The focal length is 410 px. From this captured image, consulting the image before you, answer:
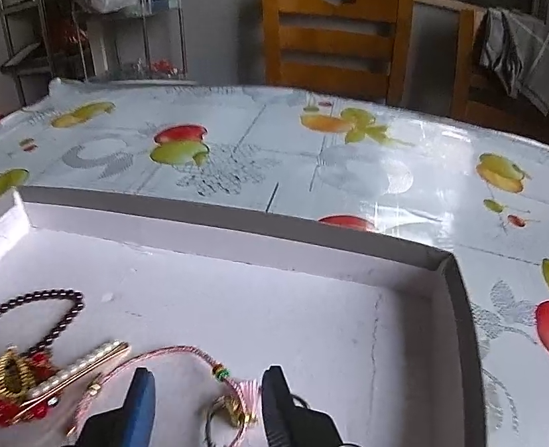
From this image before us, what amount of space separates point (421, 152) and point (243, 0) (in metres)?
0.981

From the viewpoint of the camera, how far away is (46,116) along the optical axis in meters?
0.474

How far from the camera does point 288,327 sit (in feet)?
0.688

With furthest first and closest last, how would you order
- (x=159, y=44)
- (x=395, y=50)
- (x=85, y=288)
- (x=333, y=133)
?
1. (x=159, y=44)
2. (x=395, y=50)
3. (x=333, y=133)
4. (x=85, y=288)

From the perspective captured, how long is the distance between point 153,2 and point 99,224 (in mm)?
1020

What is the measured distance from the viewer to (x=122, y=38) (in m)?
1.282

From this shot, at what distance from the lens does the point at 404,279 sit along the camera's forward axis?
228mm

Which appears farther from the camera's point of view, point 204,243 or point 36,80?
point 36,80

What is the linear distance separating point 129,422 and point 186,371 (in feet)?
0.346

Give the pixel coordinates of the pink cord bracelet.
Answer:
(170, 416)

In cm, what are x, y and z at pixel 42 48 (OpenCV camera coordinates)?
(-136.4, -115.0, 207.4)

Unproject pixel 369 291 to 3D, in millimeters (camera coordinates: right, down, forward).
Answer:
(56, 38, 233)

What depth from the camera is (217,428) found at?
0.527 feet

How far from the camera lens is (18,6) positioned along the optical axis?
1.833 m

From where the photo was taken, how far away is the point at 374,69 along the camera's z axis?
1144 millimetres

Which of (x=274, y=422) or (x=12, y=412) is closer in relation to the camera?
(x=274, y=422)

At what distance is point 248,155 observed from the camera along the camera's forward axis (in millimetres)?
374

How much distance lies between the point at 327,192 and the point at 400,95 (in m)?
0.922
